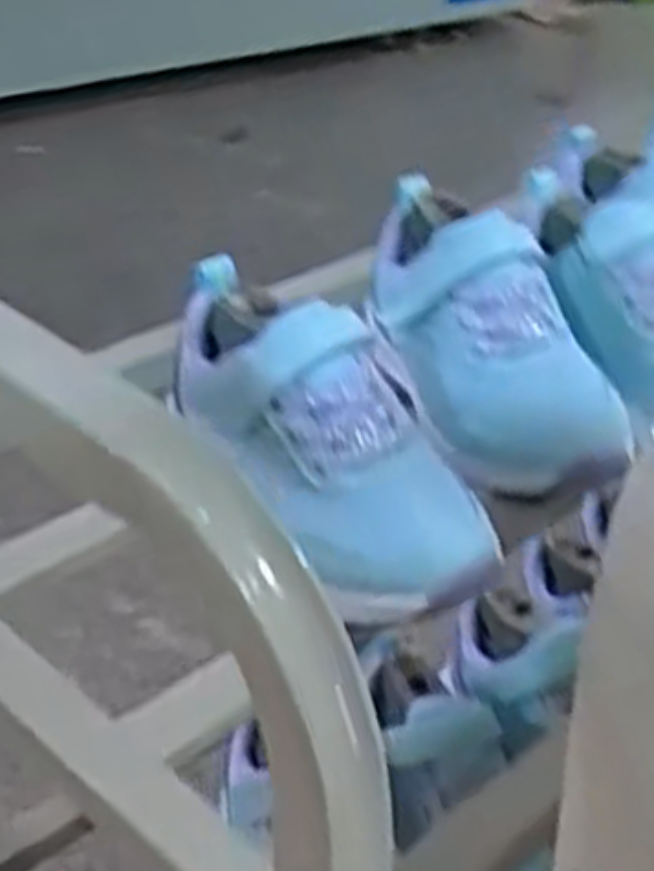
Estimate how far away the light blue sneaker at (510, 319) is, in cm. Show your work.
Edges: (400, 177), (566, 489)
True span across the line of sight ≈ 14.0 cm
Apparent span = √((566 - 400)² + (489 - 177)²) = 353 px
Focal length ≈ 1300 px
Distance = focal length × true span / apparent span = 1300 × 14.0 / 353 = 51.6 cm
